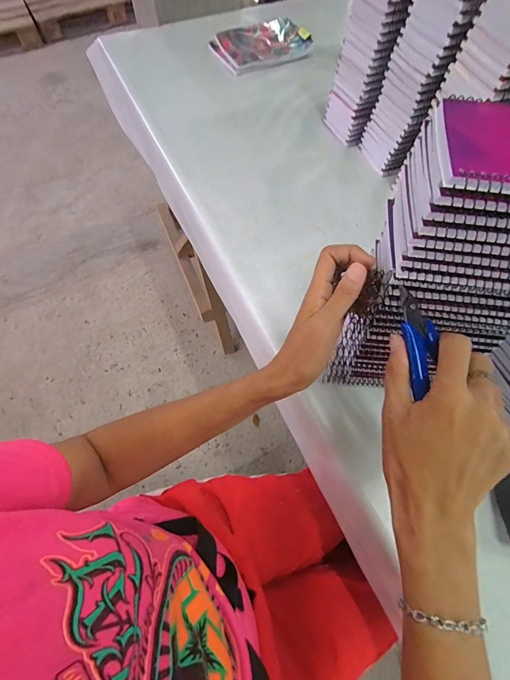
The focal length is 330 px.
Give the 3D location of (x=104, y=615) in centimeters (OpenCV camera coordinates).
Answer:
(-9.4, 17.1, 20.6)

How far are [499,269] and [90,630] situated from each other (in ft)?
1.178

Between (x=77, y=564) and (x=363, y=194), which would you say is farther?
(x=363, y=194)

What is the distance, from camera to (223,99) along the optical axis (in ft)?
2.285

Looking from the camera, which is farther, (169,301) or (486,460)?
(169,301)

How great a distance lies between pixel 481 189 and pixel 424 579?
0.779 ft

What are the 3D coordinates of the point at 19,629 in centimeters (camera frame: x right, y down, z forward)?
(-12.2, 15.0, 17.2)

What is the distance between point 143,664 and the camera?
0.213m

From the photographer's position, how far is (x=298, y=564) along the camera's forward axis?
531 mm

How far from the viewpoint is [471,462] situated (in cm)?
21.8

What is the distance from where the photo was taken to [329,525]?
552mm

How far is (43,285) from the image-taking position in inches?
54.18

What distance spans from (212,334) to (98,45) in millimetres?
889

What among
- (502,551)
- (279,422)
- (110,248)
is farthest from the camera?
(110,248)

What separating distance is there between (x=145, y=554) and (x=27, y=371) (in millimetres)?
1196

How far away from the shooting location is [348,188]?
0.604 metres

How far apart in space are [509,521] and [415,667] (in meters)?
0.240

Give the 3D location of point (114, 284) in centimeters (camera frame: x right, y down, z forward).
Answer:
(-59.9, -23.6, 141.9)

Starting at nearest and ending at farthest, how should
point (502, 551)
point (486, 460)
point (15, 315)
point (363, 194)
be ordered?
point (486, 460) < point (502, 551) < point (363, 194) < point (15, 315)

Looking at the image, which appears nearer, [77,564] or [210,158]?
[77,564]

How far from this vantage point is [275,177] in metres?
0.602

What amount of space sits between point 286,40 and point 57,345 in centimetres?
119.0

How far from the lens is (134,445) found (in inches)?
13.09
